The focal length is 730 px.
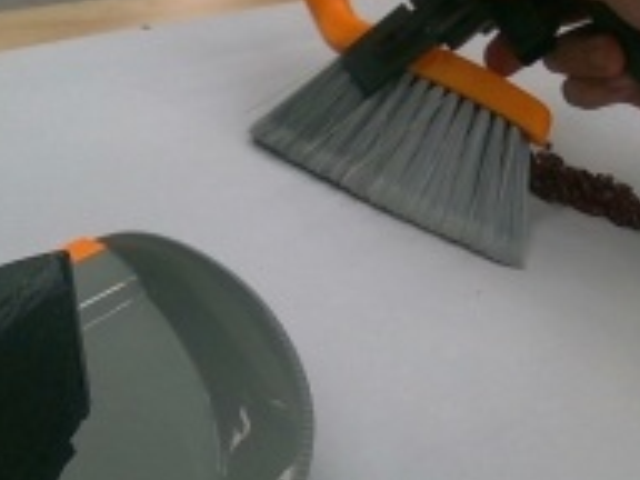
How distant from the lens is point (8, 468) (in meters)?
0.073

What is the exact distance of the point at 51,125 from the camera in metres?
0.350

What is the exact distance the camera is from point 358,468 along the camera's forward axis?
21.6cm

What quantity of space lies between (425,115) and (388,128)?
0.058 ft

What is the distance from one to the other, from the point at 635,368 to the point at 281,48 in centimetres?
29.8

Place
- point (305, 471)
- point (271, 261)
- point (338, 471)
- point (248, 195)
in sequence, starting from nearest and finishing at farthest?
1. point (305, 471)
2. point (338, 471)
3. point (271, 261)
4. point (248, 195)

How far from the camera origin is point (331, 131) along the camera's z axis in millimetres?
340

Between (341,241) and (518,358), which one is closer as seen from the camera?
(518,358)

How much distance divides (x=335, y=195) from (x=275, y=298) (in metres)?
0.079

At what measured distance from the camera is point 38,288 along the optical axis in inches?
3.14

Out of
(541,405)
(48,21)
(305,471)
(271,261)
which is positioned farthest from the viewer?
(48,21)

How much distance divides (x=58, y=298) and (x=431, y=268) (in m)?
0.231

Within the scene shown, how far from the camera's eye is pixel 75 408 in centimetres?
8.5

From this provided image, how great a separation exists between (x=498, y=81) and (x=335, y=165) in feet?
0.272

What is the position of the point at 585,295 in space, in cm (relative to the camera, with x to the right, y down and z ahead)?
(11.3, 2.3, 29.9)

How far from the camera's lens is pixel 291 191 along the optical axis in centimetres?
33.3

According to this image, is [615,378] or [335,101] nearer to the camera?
[615,378]

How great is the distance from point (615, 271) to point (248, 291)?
178 millimetres

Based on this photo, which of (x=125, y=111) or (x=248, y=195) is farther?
(x=125, y=111)

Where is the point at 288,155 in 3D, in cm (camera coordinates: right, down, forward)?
(-1.4, -4.0, 34.9)

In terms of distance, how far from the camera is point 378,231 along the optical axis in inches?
12.44

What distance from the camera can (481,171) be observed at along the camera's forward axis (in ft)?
1.060

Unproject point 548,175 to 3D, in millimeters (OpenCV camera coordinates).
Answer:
(119, -34, 370)
